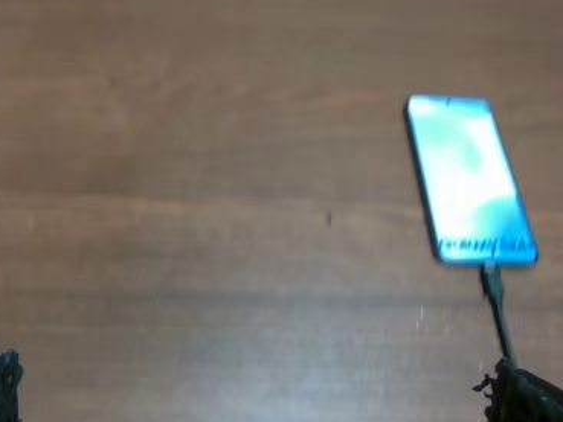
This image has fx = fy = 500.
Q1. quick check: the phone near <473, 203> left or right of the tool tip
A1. right

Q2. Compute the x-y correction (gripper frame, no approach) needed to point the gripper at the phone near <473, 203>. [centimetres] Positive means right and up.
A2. (16.1, -8.3)

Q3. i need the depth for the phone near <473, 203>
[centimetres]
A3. 37.0

